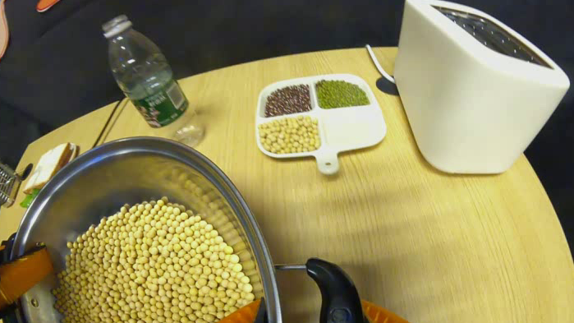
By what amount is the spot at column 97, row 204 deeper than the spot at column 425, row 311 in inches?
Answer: 1.7 in
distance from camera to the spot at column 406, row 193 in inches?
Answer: 9.7 in
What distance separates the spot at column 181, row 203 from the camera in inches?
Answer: 8.7 in
